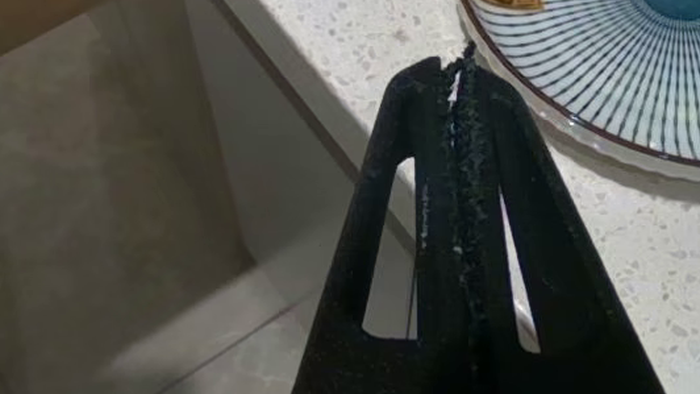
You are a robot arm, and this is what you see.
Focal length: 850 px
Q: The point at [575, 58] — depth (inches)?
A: 12.1 in, roughly.
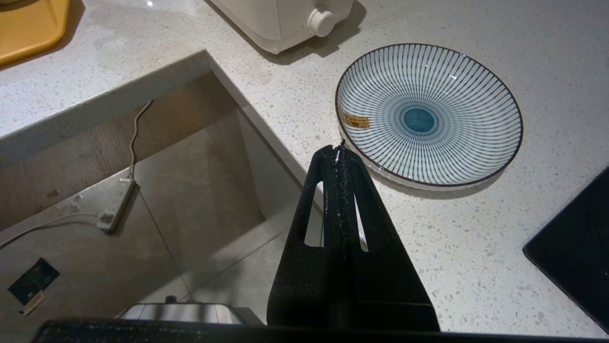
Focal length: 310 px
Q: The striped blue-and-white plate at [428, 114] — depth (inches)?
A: 13.0 in, roughly.
